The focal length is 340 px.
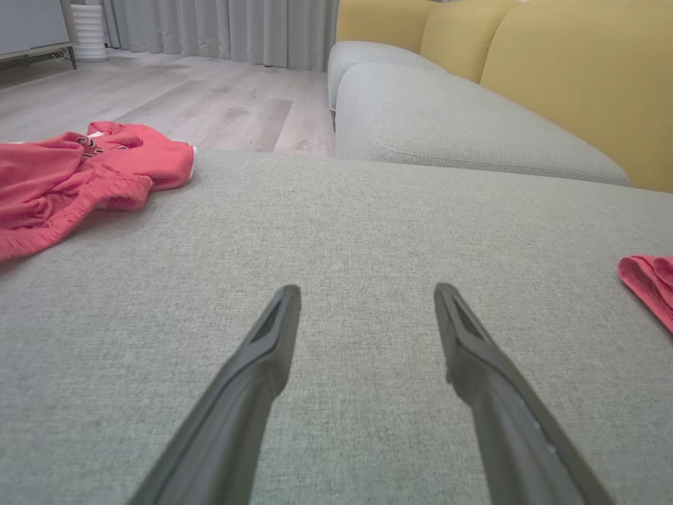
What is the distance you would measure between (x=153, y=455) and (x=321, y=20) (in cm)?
375.0

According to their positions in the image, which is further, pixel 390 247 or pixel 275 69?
pixel 275 69

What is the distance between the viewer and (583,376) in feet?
0.545

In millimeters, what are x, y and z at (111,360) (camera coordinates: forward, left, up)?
(161, 103, -50)

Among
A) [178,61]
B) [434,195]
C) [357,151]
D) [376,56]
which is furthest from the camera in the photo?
[178,61]

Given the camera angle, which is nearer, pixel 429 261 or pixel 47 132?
pixel 429 261

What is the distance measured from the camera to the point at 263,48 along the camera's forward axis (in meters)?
3.299

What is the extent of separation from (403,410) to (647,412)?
0.127 m

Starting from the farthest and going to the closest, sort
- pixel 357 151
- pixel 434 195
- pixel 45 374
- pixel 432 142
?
pixel 357 151, pixel 432 142, pixel 434 195, pixel 45 374

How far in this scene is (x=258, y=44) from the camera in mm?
3288

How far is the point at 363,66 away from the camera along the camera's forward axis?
1328 millimetres

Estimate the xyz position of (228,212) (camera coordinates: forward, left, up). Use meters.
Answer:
(0.269, 0.082, 0.030)

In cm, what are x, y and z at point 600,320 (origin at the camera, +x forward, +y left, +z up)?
(19.8, -16.5, -4.2)

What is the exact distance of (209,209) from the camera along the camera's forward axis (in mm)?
271

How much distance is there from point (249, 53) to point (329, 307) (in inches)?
147.43

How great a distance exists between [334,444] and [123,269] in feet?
0.520

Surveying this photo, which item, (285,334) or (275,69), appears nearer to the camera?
(285,334)

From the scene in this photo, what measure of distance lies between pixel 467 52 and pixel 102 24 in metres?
2.692

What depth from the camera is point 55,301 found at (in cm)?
18.7

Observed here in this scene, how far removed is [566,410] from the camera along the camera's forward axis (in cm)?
15.2

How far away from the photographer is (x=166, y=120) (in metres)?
1.673

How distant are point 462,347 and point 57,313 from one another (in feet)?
0.654

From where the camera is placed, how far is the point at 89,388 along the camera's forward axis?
0.492 ft
